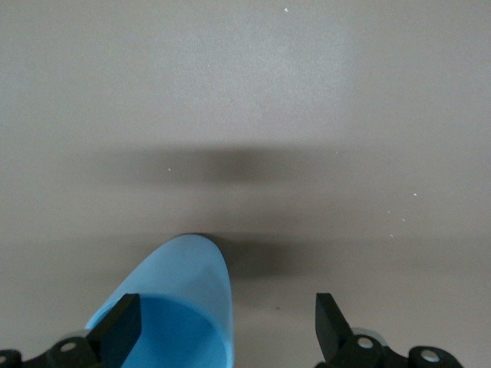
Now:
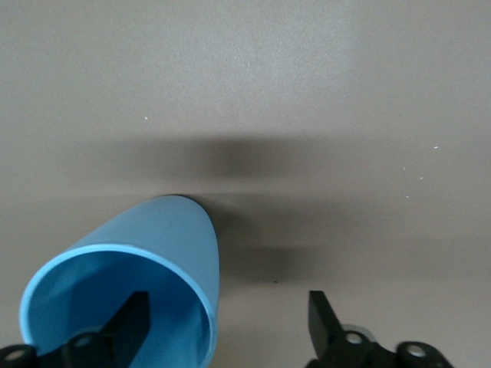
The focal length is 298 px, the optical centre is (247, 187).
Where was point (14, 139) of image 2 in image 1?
[57, 186]
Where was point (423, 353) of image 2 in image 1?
on the gripper
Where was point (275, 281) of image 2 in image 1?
[278, 308]
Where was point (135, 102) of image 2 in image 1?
[161, 156]
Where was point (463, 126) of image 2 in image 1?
[438, 178]
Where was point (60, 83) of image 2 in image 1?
[99, 141]
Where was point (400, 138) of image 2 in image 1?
[384, 187]
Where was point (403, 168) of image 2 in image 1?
[388, 212]
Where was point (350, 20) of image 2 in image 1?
[342, 92]
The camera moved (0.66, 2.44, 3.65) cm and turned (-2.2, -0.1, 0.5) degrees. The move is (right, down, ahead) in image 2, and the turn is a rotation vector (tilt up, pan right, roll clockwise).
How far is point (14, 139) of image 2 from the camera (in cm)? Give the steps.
In image 1: (57, 186)
Lens distortion: small
Without the rotation = (57, 186) rotated by (2.2, 0.1, -0.5) degrees = (58, 176)
Disparity in x = 58 - 14 = 44 px
Pixels from centre = 58 - 247 = -189 px
Depth = (focal length × move right - pixels from centre × move ahead) / disparity = (298 × 0.66 - (-189) × 3.65) / 44 = (196.68 - (-689.85)) / 44 = 886.53 / 44 = 20.1 cm
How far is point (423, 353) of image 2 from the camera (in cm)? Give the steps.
In image 1: it moves with the camera, so can't triangulate
Depth by eye ≈ 9.4 cm
